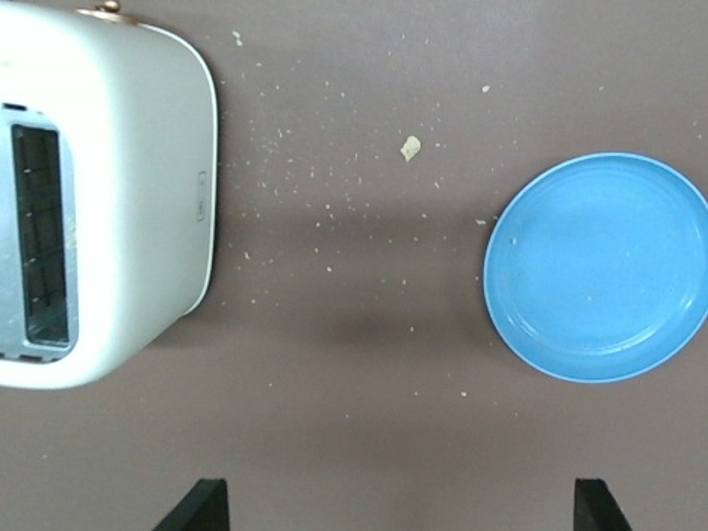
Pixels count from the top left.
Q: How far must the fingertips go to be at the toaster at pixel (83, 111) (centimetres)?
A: approx. 27.3 centimetres
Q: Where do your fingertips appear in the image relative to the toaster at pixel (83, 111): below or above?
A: below
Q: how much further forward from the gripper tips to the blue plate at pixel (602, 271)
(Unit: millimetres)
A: approx. 342 millimetres
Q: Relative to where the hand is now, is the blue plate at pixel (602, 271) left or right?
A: right
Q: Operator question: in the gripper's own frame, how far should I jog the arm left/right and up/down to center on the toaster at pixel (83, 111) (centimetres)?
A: left by 17.9 centimetres; up by 13.3 centimetres
